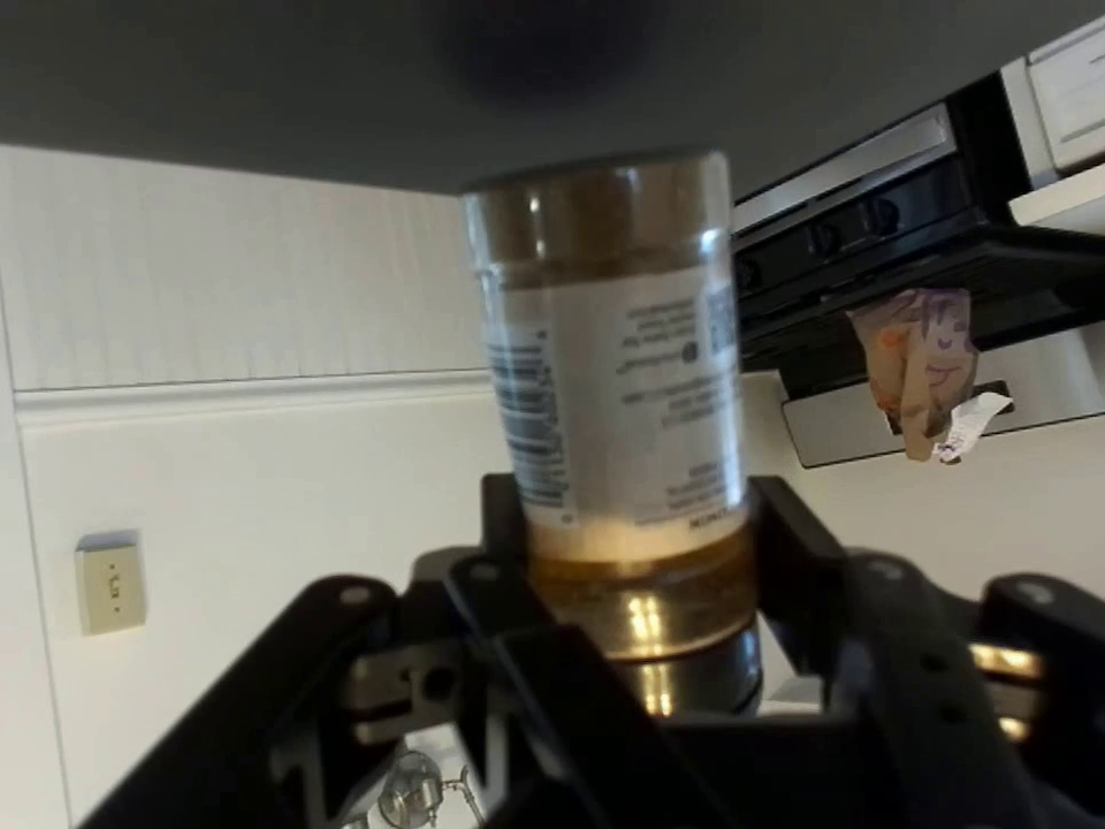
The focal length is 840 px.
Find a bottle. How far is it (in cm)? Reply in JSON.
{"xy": [597, 237], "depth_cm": 12.0}
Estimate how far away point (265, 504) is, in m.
1.353
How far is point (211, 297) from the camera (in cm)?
135.8
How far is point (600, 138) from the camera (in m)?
0.177
